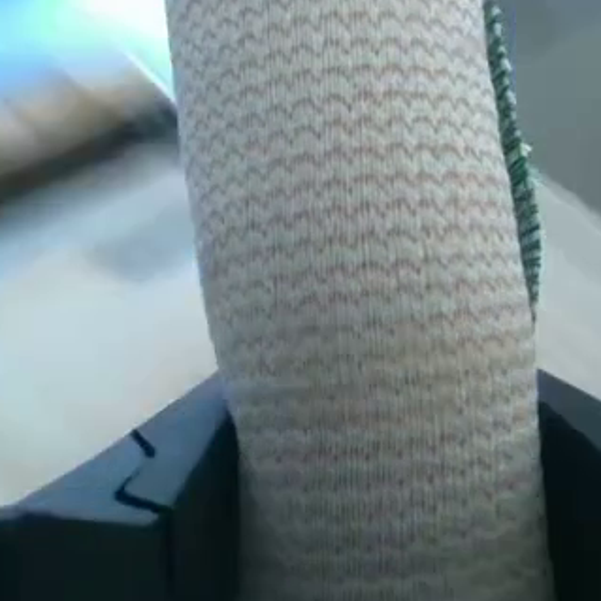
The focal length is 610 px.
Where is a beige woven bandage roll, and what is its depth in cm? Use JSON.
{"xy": [364, 230], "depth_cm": 7.2}
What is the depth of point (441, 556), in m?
0.073
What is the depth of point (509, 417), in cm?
7.6
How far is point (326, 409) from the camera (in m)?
0.073
